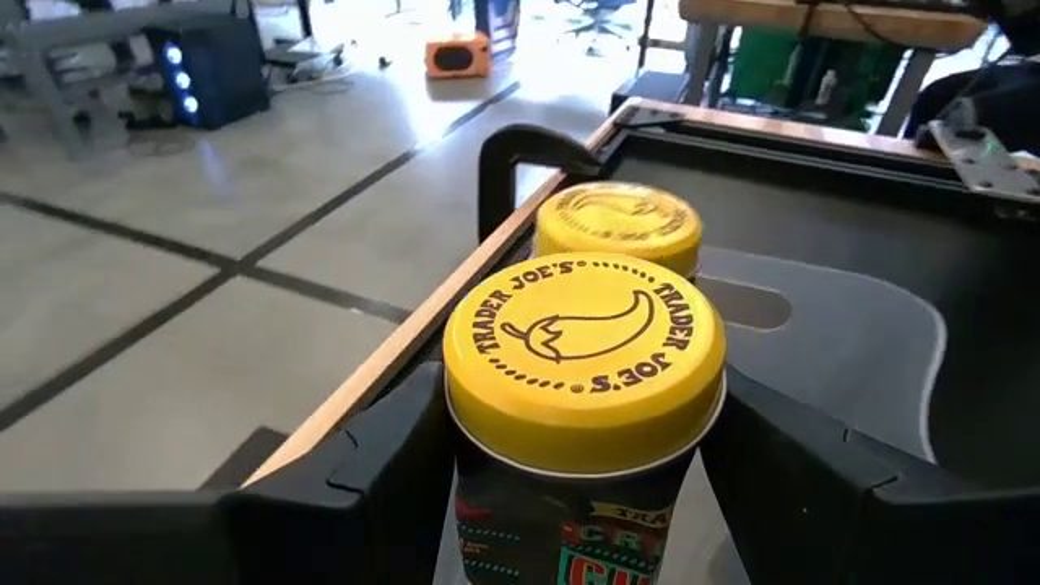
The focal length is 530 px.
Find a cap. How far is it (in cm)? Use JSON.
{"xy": [587, 338], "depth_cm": 8.5}
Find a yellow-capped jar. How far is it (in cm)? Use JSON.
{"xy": [608, 216], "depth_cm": 15.0}
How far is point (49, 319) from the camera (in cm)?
153.3
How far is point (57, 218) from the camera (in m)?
2.01
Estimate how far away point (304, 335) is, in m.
1.49
